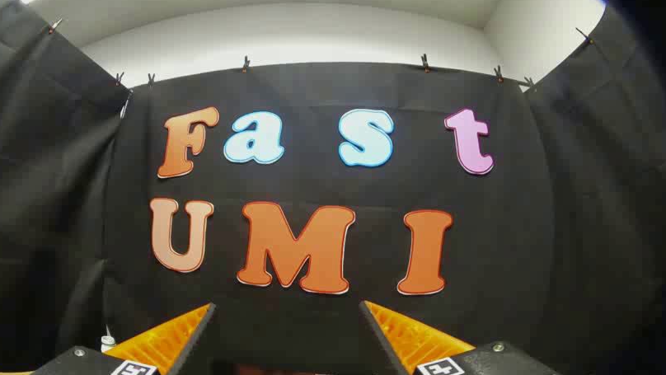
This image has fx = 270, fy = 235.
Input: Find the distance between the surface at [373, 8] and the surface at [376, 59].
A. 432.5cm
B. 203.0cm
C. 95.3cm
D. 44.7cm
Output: C.
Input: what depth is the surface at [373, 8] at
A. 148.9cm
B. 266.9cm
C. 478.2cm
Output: A.
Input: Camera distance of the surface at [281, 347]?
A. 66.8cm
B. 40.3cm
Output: A.
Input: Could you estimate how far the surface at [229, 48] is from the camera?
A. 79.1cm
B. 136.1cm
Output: B.
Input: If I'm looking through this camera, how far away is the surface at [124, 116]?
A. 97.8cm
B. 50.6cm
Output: A.
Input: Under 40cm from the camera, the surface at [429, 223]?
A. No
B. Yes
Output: A.
